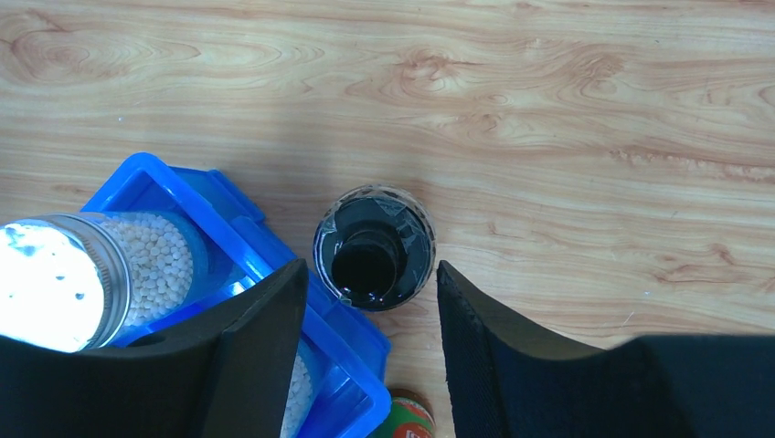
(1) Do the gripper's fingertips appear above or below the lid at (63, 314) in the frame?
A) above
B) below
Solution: A
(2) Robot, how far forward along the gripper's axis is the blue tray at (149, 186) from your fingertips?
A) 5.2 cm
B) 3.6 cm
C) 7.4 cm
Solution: C
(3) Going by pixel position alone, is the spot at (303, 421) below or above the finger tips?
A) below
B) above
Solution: A
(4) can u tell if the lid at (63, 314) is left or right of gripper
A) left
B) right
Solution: A
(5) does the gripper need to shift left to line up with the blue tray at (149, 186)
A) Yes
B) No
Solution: A
